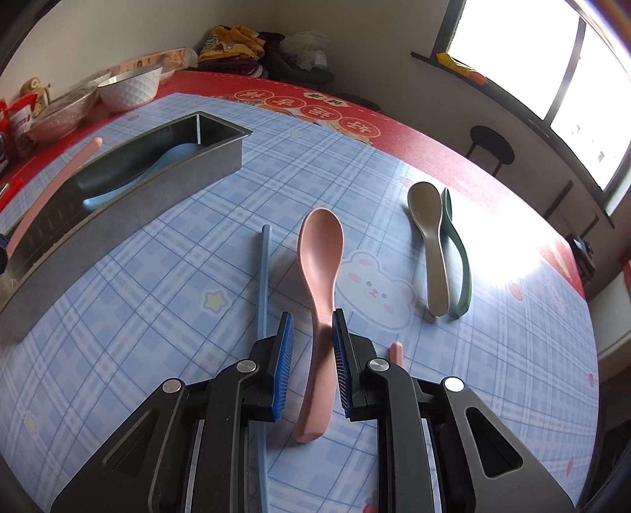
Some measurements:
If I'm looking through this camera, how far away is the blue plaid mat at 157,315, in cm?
Maybe 12.6 cm.
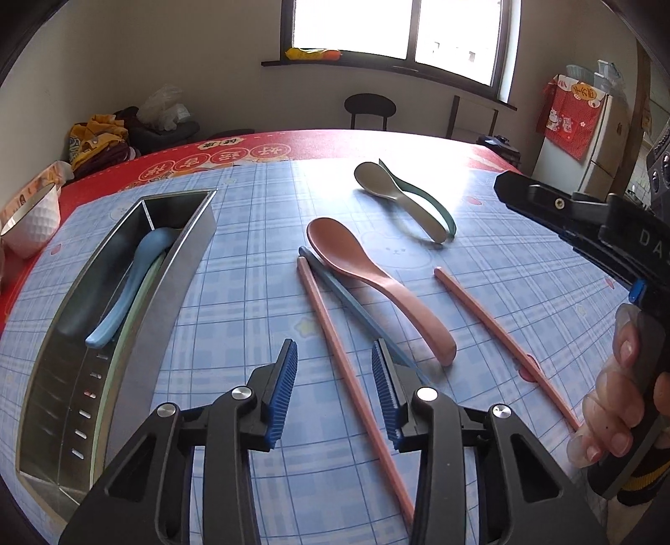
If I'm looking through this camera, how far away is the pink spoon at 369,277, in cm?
Maybe 17.6 cm.
